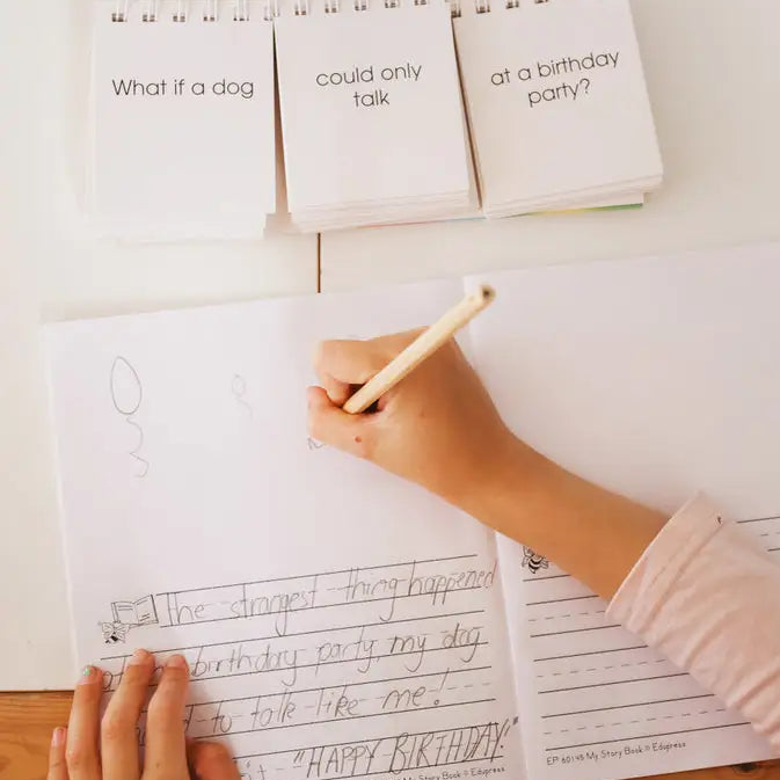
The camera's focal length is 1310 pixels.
From where the picture was taken, the notebook page at (279, 559) is about 0.55 m away.
The stack of paper cards at (555, 93) has a depth from the camera of 0.57 m.
Measured from the camera, the wooden pencil at (420, 349) is 0.45 m away.
The z-distance from the camera to point (180, 660) is 0.54 m.
Judging by eye, point (268, 321) is 0.56 m from the camera.
The estimated depth of point (508, 446) from the camera is 0.54 m.
